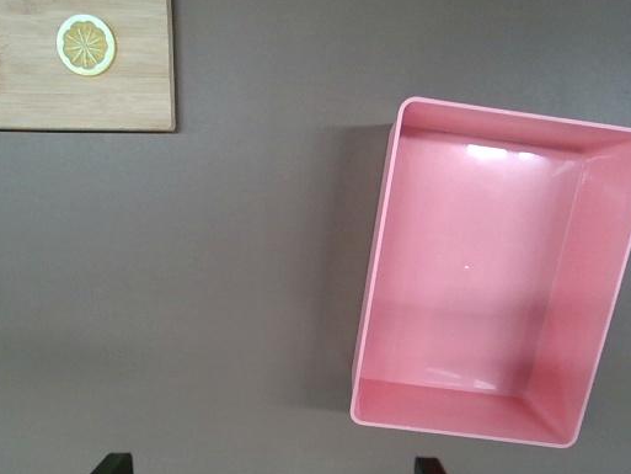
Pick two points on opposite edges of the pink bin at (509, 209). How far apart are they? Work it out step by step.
True size: about 32.0 cm
Edge pixels: (478, 437), (528, 114)
Size in pixels = sqrt((528 - 478)^2 + (437 - 114)^2) = 327 px
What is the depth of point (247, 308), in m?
0.571
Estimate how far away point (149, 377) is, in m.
0.591
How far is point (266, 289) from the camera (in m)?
0.565
